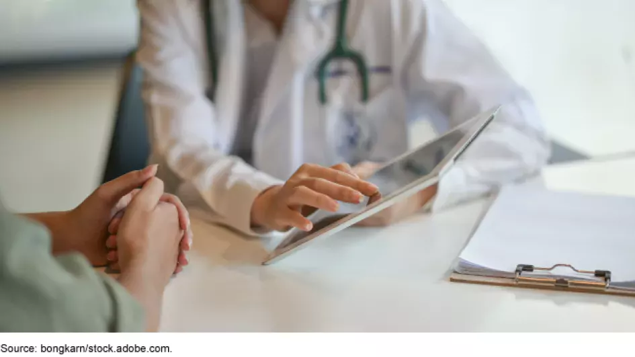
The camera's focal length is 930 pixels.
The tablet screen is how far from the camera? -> ~884 mm.
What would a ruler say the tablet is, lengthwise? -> ~261 mm.
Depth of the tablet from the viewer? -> ~866 mm.
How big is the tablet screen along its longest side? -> ~223 mm.
